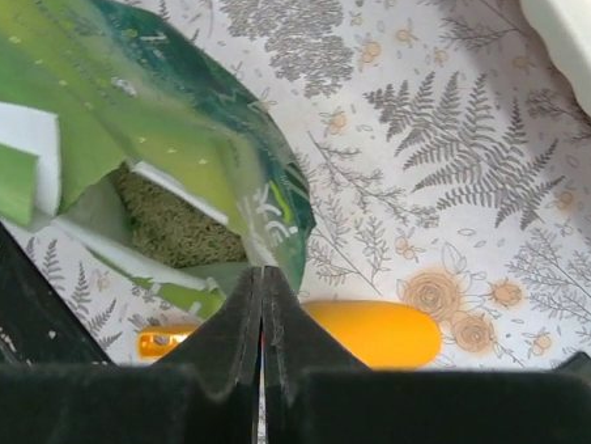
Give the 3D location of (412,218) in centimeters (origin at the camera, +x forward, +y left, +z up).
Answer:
(39.8, -8.9, 0.3)

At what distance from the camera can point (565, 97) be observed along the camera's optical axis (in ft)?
1.263

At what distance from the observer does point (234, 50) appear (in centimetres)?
40.1

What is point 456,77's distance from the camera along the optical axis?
1.279 feet

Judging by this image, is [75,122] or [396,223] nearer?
[75,122]

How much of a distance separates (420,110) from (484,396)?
0.380m

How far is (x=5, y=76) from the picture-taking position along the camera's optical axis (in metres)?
0.148

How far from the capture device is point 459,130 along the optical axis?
392 millimetres

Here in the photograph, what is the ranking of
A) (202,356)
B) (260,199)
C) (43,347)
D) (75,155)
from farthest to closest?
(43,347) → (260,199) → (75,155) → (202,356)

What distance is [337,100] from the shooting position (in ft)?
1.304

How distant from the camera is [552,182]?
15.32 inches

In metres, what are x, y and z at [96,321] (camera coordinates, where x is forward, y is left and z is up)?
(0.422, 0.167, -0.083)

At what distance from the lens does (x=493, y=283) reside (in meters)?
0.397

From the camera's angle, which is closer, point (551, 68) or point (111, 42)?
point (111, 42)

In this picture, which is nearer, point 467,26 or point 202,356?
point 202,356

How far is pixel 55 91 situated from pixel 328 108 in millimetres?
264

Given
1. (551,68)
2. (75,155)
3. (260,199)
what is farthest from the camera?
(551,68)

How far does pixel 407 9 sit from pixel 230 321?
355mm

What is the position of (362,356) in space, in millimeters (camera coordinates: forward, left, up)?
(376, -48, -97)

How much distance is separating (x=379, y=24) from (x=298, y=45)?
2.50 inches

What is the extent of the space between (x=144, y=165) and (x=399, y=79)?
0.273 meters

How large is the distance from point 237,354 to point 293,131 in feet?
1.085

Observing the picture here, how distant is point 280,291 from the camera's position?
120 mm
